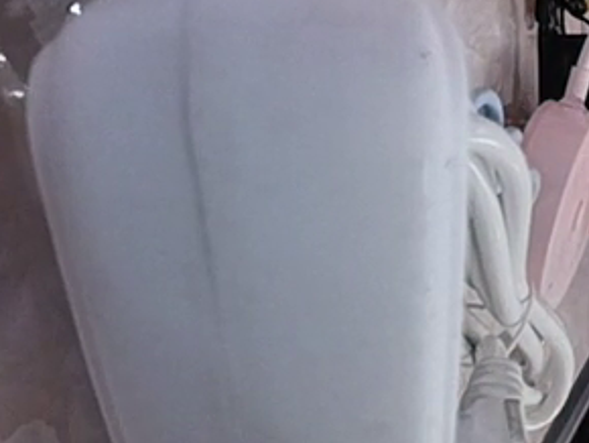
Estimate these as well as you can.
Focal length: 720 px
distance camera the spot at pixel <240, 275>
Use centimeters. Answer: I'd say 5.3 centimeters.
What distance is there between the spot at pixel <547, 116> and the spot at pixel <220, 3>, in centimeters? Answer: Just about 28.6 centimeters.
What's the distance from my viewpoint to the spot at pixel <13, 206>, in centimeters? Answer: The depth is 13.2 centimeters.
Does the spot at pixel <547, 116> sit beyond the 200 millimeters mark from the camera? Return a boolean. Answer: True
